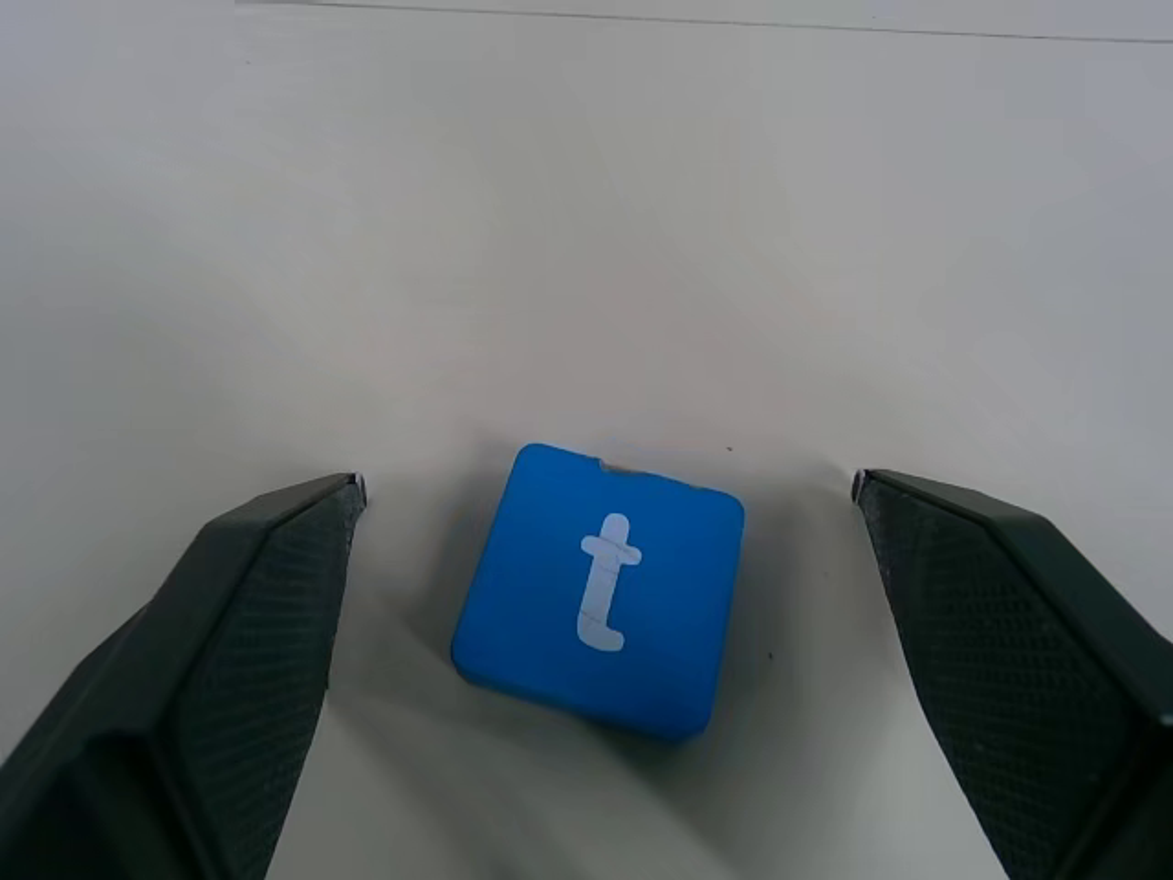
In reality, the blue block at [596, 609] is 30 mm wide.
Seen from the camera, the blue block at [596, 609] lies at a depth of 85 mm.
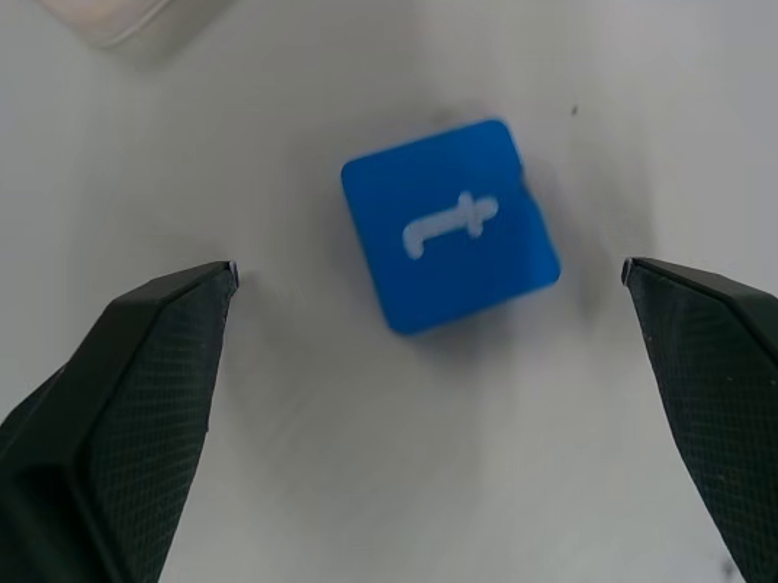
Seen from the camera, the blue block at [450, 226] lies at a depth of 98 mm.
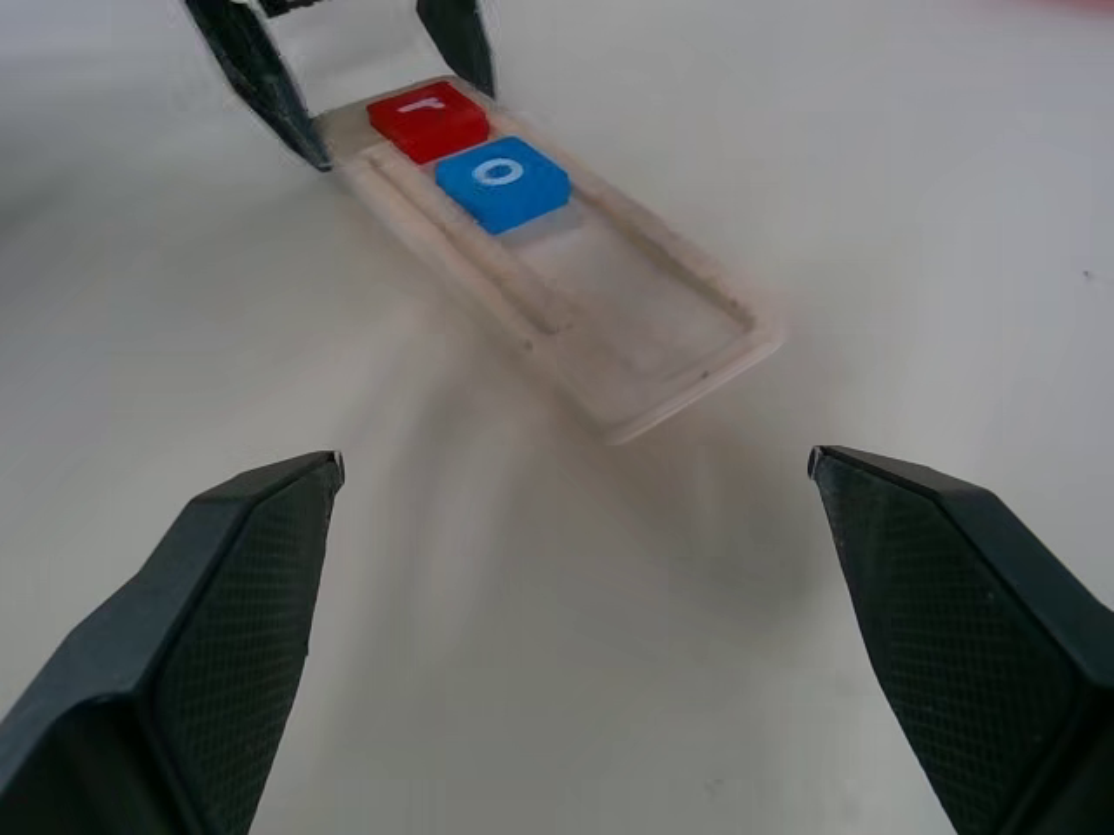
Seen from the camera, the blue block at [500, 181] lies at a depth of 232 mm.
